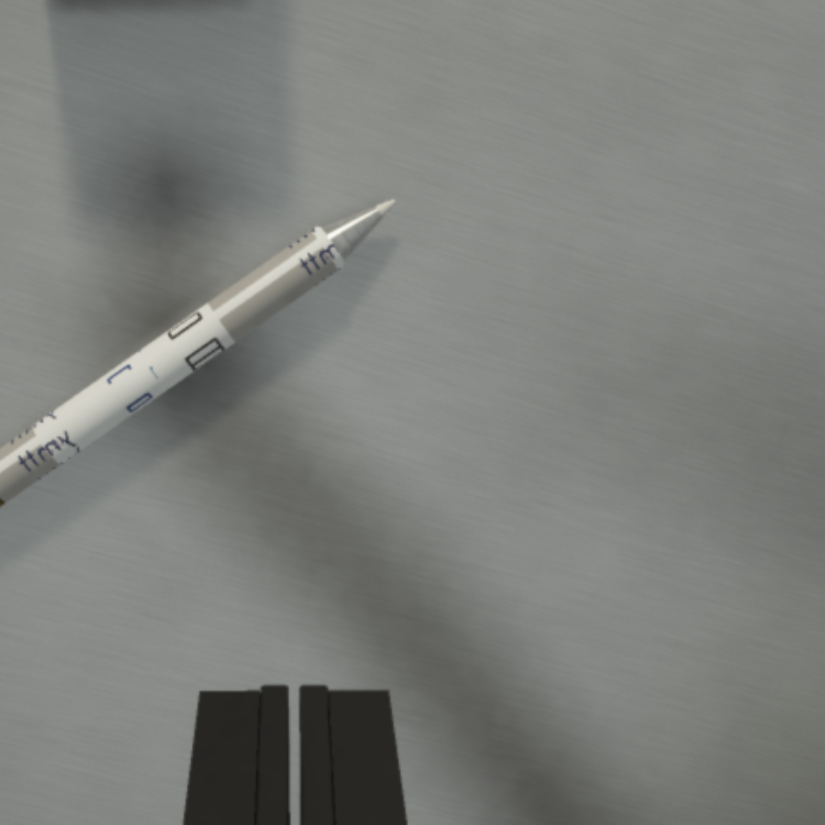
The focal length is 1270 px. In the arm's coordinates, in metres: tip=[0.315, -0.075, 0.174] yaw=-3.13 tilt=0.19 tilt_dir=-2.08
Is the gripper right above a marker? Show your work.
Marker: pixel (155, 368)
Going straight down, the gripper lands at: (208, 391)
Error right in the image ≈ -0.014 m
Error up in the image ≈ 0.008 m
Image right, in the arm's axes = (cos(yaw), sin(yaw)) = (cos(-3.13), sin(-3.13)) = (-1.000, -0.012)
Image up, in the arm's axes = (-sin(yaw), cos(yaw)) = (0.012, -1.000)
Move = error right × image right + error up × image up = -0.014 × (-1.000, -0.012) + 0.008 × (0.012, -1.000) = (0.014, -0.008) m
Goal = tip + move = (0.315, -0.075) + (0.014, -0.008) = (0.329, -0.083) m
Length of the move = √(0.014² + (-0.008)²) = 0.016 m
Lined up (within 0.02 m)? 0.016 < 0.02, so yes
